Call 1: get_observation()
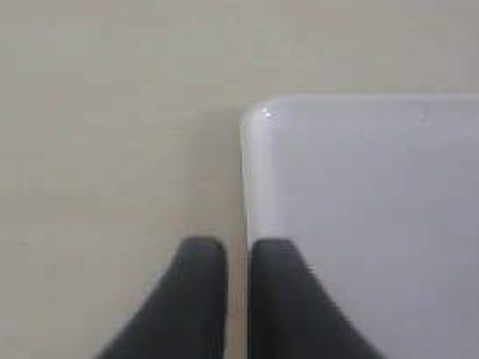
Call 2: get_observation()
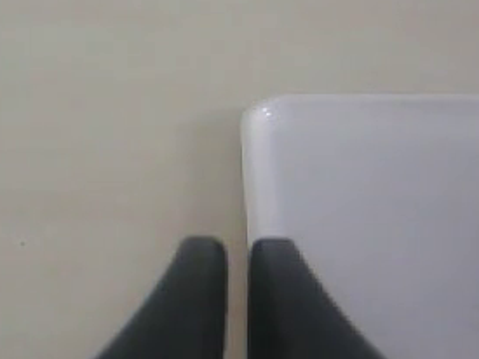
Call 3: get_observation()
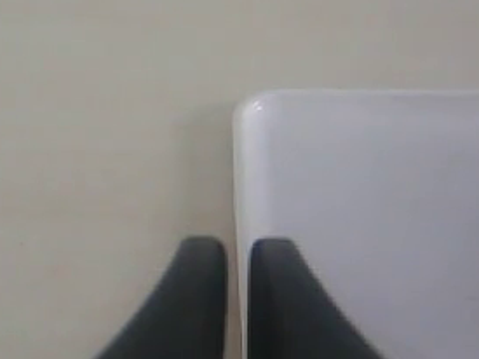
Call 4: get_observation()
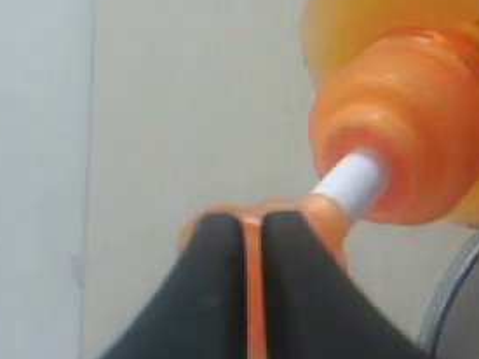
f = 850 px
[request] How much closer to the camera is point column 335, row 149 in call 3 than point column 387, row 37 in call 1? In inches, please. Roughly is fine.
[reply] 4
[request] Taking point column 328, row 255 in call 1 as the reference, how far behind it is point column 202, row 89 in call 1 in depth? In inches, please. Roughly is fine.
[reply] 4
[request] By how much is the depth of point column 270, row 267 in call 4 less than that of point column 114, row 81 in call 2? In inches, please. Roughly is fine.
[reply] 16
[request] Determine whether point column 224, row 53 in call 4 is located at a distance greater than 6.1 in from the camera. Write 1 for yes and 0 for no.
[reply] 1
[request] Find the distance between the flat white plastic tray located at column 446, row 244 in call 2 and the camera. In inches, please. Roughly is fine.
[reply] 16
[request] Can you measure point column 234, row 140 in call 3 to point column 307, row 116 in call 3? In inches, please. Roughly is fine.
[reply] 2
